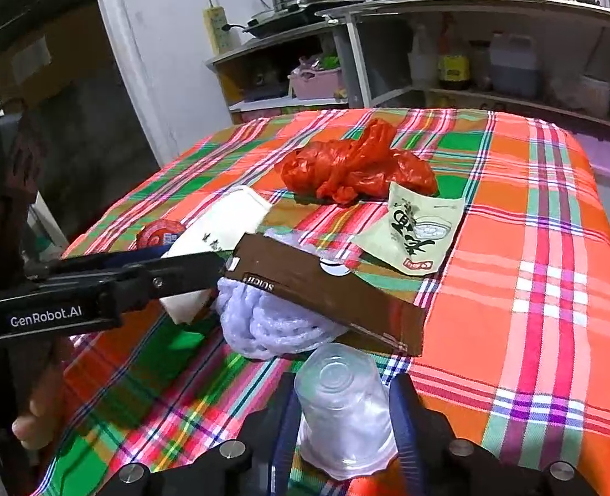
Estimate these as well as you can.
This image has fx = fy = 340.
How far is the surface at (x=377, y=103) from where the picture was taken? Use inches. Digits only.
40.6
So how far is the surface at (x=536, y=167) from the surface at (x=460, y=103)? Use inches. Digits only.
39.5
Tell which is farther away: the surface at (x=460, y=103) or the surface at (x=316, y=30).
surface at (x=460, y=103)
Does the camera see the surface at (x=536, y=167) from a shorter distance than the surface at (x=522, y=55)? Reply YES or NO.
YES
More than 30 inches between the camera and the surface at (x=443, y=102)? Reply YES or NO.
YES
Could you estimate how far the surface at (x=443, y=14) is from the camera? Use inches. Digits only.
34.3
Please compute the straight-line distance between the surface at (x=522, y=55) and the surface at (x=377, y=103). Use inches. Digits only.
20.0
how far between the surface at (x=443, y=102) and the surface at (x=443, y=14)
Use inches. Digits only.
14.0
